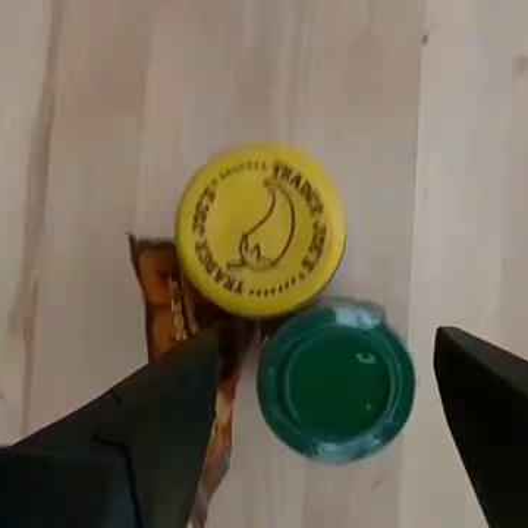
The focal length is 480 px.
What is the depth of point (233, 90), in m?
0.24
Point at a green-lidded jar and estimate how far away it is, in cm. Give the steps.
Position in the image: (335, 380)
Edges: (294, 316), (376, 452)
Size in the image = √((376 - 294)² + (452 - 316)²) = 159 px
Actual size ≈ 4.4 cm
Depth = focal length · actual size / size in the image = 480 · 4.4 / 159 = 13.3 cm
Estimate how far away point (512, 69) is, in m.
0.24
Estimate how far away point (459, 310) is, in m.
0.24
